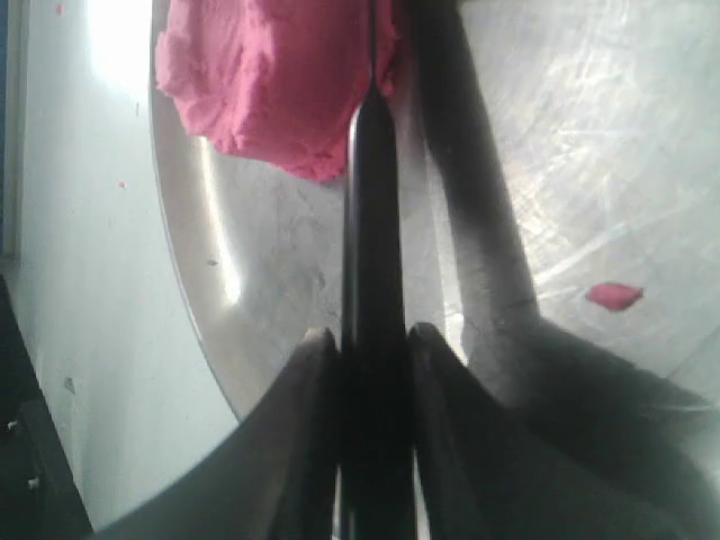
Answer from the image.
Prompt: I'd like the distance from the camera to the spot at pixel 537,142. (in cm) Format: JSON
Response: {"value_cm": 10.8}

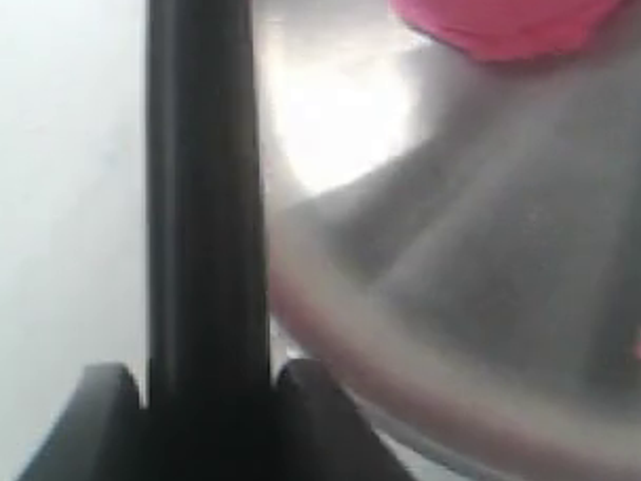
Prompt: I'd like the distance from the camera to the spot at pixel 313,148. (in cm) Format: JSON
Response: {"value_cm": 26.3}

